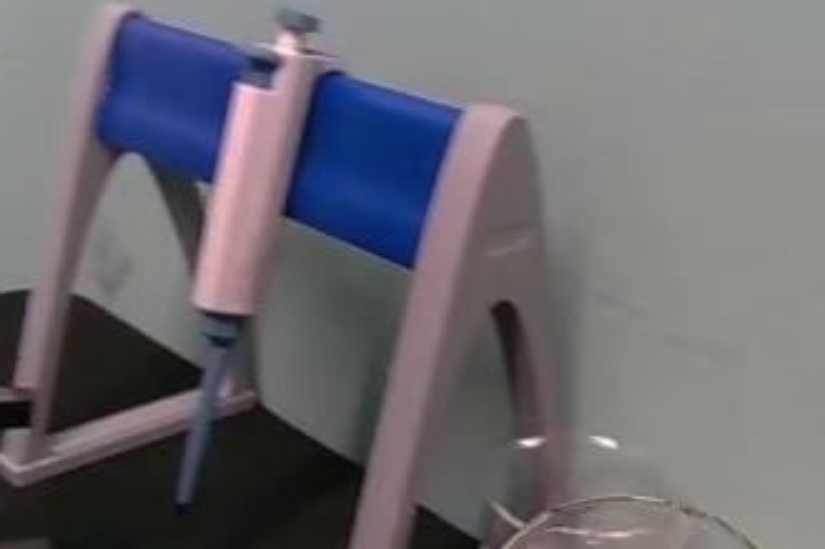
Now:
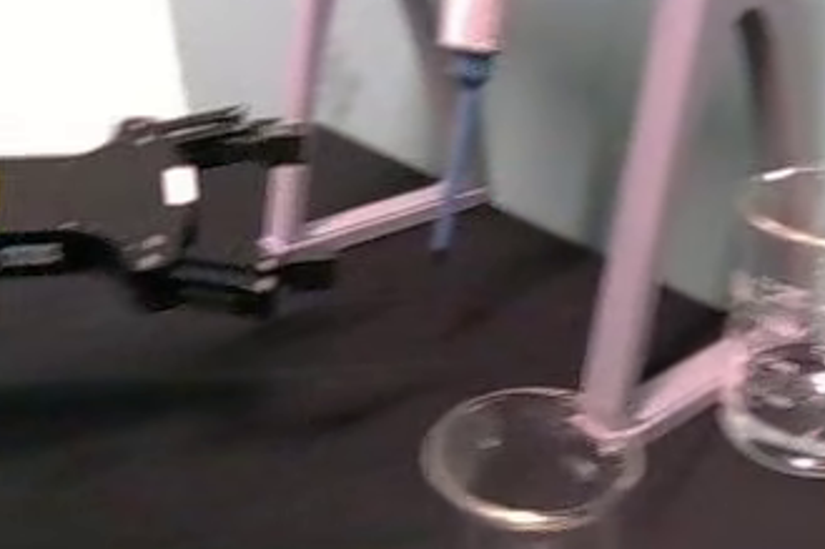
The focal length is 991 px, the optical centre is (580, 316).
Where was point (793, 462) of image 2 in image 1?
out of view
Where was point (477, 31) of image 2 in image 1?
[230, 295]
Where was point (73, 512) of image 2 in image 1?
out of view
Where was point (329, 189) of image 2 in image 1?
[83, 386]
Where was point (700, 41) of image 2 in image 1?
[447, 338]
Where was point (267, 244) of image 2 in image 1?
[2, 461]
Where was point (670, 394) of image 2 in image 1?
out of view
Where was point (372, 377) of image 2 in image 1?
out of view
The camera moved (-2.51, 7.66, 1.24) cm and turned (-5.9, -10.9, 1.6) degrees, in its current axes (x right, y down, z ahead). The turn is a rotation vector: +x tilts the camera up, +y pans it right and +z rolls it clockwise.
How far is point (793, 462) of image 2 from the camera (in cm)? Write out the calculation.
Same point in image 1: out of view, so can't triangulate
Depth by eye ≈ 44.3 cm
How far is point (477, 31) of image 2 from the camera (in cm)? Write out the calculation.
Same point in image 1: (230, 295)
Lens distortion: small
Corrected for the turn = (230, 295) rotated by (5.9, 10.9, -1.6) degrees = (428, 202)
Shift in y = 202 - 31 = 171 px
Pixels from centre = 202 - 316 = -114 px
Depth = (focal length × move down - pixels from centre × move ahead) / shift = (991 × 7.66 - (-114) × 1.24) / 171 = (7591.06 - (-141.36)) / 171 = 7732.42 / 171 = 45.2 cm
